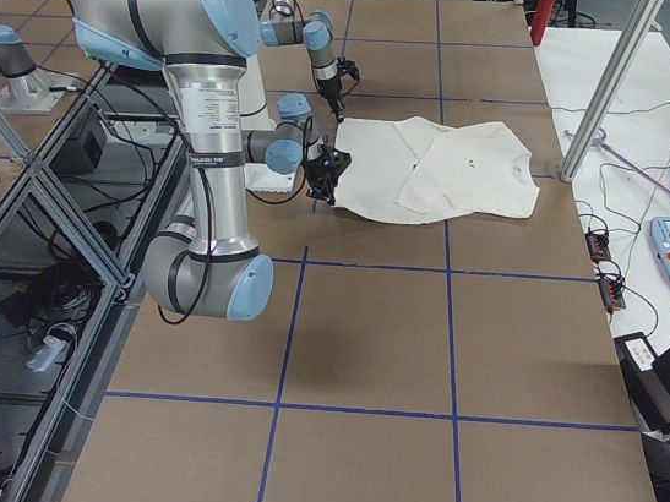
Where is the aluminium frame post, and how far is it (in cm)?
(644, 14), 102.4 cm
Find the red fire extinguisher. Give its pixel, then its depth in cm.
(539, 27), 206.7 cm
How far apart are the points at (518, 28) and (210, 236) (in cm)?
188.8
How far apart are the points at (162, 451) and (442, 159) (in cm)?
115.3
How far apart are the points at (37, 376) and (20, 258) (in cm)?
67.7
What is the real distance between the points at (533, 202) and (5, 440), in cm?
206.0
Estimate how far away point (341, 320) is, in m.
1.148
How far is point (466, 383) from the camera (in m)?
1.054
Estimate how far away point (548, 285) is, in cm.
121.2
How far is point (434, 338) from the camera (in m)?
1.121
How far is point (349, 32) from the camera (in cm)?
197.6
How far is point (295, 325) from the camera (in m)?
1.141
